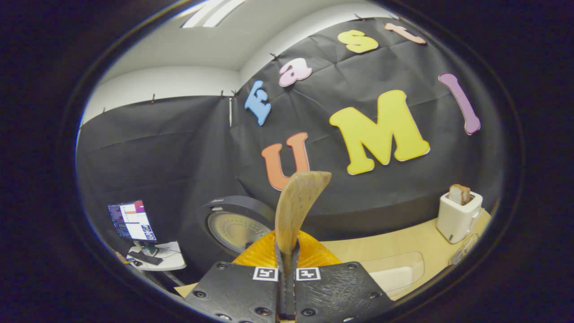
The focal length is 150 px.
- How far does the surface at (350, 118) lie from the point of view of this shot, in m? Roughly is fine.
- ~0.54 metres
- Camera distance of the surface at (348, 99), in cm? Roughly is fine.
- ~53 centimetres
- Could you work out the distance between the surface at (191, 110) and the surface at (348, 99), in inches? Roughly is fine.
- ~46 inches
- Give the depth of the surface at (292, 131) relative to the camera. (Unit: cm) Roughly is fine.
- ~76 centimetres
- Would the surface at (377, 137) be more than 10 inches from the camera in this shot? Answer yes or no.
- yes
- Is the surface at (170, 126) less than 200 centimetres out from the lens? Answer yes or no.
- yes
